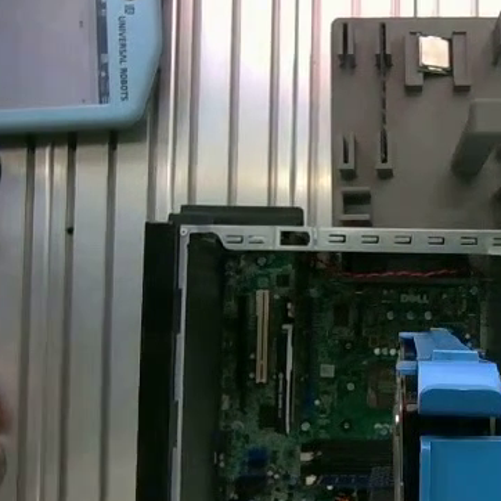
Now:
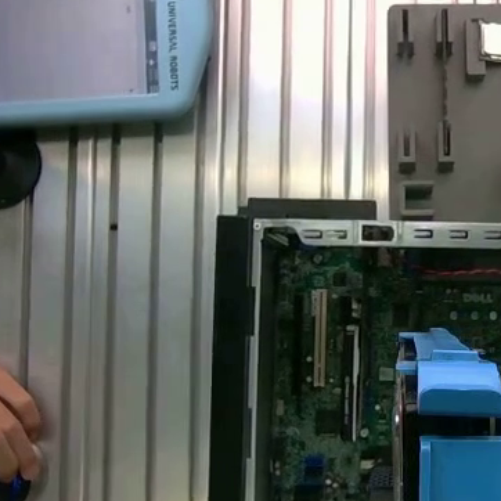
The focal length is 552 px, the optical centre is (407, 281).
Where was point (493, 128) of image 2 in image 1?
[431, 136]
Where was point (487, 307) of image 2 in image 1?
[423, 307]
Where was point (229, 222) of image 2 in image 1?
[156, 228]
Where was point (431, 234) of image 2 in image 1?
[344, 239]
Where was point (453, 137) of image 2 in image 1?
[390, 145]
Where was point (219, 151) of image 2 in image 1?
[170, 158]
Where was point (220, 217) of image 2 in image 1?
[148, 224]
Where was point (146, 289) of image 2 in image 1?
[100, 290]
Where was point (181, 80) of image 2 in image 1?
[131, 92]
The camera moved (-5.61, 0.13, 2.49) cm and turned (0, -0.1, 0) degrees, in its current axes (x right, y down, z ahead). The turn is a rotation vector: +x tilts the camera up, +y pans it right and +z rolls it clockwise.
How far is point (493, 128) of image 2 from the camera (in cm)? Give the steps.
Same point in image 1: (431, 136)
Lens distortion: small
Corrected for the turn = (431, 136) rotated by (0, 0.1, 0) degrees = (432, 136)
Parallax in x = 432 - 493 = -61 px
Pixels from centre = 432 - 407 = 25 px
Depth = (focal length * move right - pixels from centre * move ahead) / parallax = (552 * (-5.61) - 25 * 2.49) / (-61) = (-3096.72 - 62.25) / (-61) = -3158.97 / (-61) = 51.8 cm
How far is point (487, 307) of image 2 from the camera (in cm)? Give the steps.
Same point in image 1: (423, 307)
Lens distortion: small
Corrected for the turn = (423, 307) rotated by (0, 0.1, 0) degrees = (424, 307)
Parallax in x = 424 - 487 = -63 px
Pixels from centre = 424 - 407 = 17 px
Depth = (focal length * move right - pixels from centre * move ahead) / parallax = (552 * (-5.61) - 17 * 2.49) / (-63) = (-3096.72 - 42.33) / (-63) = -3139.05 / (-63) = 49.8 cm
